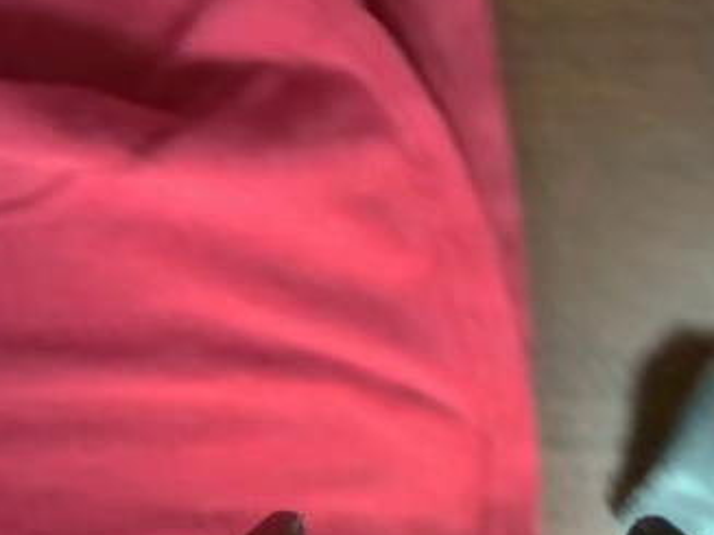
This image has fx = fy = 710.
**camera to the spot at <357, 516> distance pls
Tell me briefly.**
Around 0.205m.

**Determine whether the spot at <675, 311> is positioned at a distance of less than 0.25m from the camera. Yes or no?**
Yes

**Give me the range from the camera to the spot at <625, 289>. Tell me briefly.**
I'd say 0.164m.

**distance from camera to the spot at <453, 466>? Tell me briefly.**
About 0.191m.

